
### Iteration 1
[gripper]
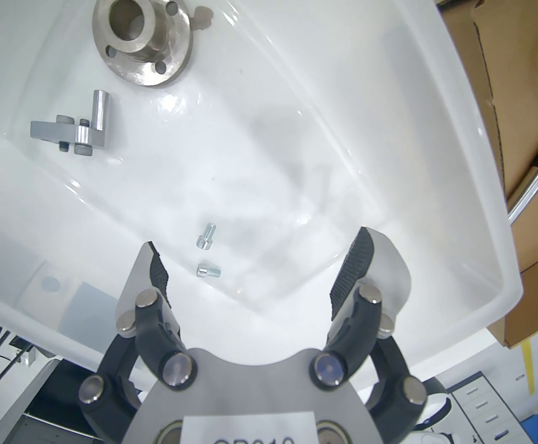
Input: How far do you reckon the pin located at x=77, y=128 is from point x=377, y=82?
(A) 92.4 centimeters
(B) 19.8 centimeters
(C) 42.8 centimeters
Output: B
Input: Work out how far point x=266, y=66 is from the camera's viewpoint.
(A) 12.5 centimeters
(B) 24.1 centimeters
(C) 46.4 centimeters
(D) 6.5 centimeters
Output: A
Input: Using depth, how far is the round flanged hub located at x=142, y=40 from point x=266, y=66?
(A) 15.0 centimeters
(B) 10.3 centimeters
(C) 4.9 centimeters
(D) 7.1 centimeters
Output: D
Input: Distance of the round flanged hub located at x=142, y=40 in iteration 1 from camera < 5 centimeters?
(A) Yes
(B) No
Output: B
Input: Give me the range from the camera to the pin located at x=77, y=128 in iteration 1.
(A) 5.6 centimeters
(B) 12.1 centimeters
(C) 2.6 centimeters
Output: B

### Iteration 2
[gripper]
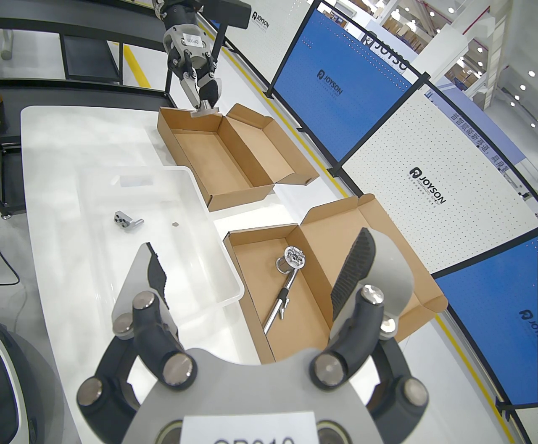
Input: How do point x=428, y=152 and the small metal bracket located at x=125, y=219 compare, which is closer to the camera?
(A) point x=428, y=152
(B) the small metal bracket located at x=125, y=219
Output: B
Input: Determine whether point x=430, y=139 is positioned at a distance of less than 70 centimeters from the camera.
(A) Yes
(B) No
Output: B
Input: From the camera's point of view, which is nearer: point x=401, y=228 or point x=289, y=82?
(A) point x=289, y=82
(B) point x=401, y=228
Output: B
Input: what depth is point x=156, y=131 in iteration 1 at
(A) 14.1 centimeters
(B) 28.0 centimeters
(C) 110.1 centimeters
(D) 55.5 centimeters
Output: A
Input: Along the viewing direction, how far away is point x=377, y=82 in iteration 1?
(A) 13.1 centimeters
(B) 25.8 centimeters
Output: A
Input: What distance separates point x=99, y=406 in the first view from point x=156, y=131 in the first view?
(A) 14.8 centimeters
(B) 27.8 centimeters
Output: A
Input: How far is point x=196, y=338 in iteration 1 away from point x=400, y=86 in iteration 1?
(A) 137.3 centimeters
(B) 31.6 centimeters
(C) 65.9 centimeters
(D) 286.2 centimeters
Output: B
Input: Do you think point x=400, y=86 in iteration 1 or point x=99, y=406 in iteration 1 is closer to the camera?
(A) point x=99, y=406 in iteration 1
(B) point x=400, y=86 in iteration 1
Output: A
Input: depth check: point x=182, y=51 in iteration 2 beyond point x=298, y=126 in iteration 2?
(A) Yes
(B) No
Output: B
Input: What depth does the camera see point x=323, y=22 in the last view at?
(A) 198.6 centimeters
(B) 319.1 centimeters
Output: A
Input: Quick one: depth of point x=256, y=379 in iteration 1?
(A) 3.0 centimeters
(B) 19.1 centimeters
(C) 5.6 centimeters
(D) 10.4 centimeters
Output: C
